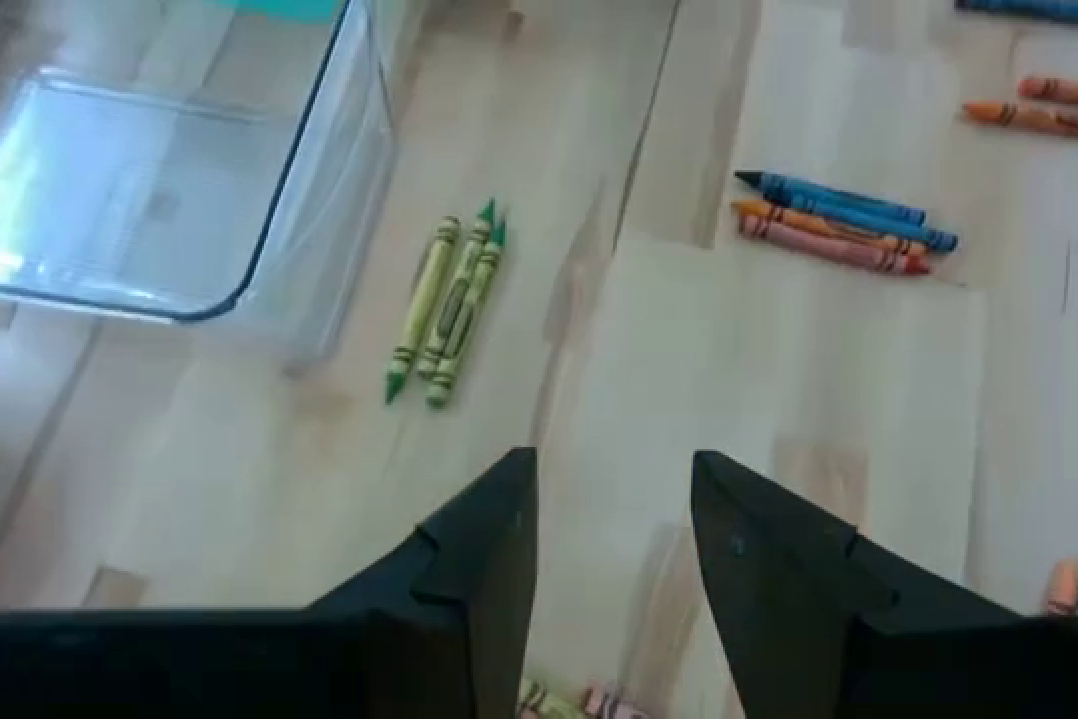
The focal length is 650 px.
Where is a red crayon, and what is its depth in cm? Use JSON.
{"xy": [839, 250], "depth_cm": 30.1}
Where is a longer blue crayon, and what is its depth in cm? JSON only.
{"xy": [773, 182], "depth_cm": 31.0}
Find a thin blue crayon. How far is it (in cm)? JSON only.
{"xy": [941, 240], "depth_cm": 30.1}
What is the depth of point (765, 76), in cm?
33.3
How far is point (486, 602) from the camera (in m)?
0.062
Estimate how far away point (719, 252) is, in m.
0.306
